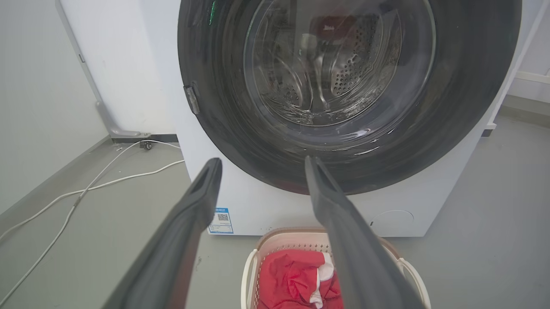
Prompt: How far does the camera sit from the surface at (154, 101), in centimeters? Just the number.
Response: 103.0

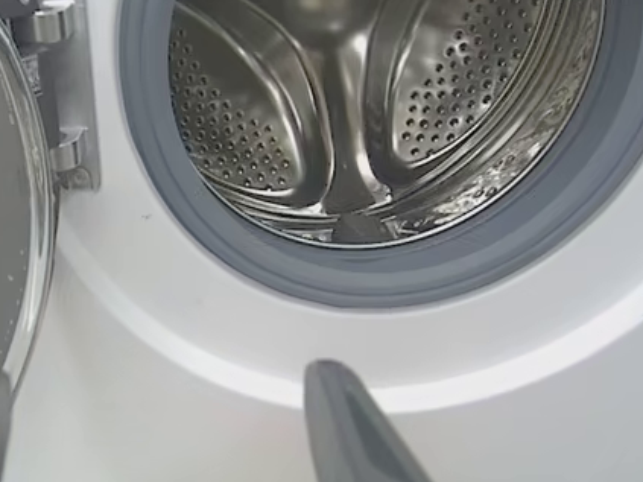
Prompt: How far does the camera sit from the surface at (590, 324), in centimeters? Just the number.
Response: 56.9

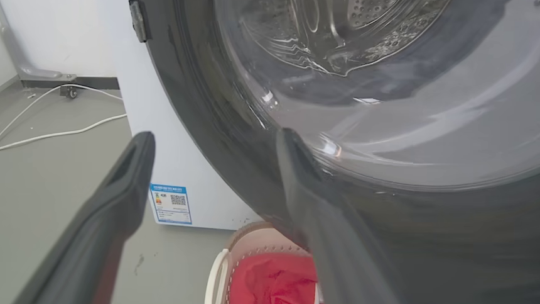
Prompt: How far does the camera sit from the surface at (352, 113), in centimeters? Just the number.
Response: 44.8

